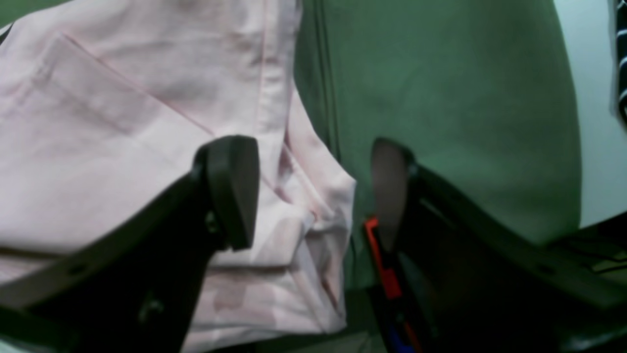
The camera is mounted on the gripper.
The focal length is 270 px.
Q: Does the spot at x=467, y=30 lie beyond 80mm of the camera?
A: yes
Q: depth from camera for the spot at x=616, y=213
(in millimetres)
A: Around 205mm.
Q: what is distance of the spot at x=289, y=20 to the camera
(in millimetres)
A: The camera is 172mm from the spot at x=289, y=20.
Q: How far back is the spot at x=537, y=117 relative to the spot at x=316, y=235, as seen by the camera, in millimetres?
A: 28mm farther.
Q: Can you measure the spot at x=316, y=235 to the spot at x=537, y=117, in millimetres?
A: approx 184mm
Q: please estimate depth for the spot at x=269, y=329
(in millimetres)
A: The depth is 163mm.
